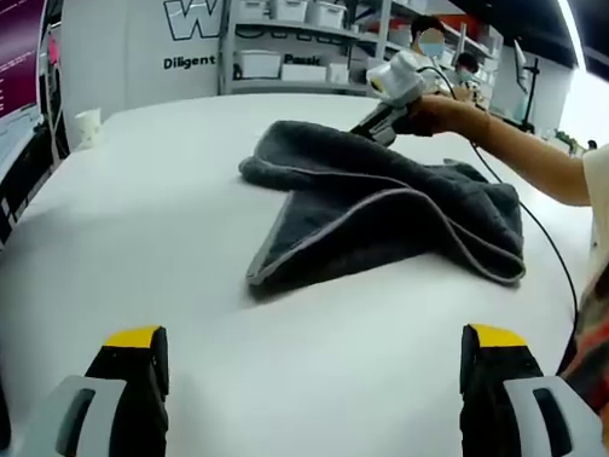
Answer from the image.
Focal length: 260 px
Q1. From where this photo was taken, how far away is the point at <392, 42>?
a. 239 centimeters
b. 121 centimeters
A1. a

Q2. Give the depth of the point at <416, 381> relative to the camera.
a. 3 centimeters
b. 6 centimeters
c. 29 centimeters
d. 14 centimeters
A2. d

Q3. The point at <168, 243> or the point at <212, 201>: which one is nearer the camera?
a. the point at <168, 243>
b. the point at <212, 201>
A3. a

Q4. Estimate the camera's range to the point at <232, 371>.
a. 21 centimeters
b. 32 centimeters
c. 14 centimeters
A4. c

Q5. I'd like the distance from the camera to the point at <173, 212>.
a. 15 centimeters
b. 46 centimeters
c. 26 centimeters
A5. c

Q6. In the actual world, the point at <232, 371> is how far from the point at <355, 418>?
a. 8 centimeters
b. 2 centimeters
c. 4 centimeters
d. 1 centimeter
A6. a

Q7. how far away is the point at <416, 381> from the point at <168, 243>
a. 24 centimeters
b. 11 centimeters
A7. a

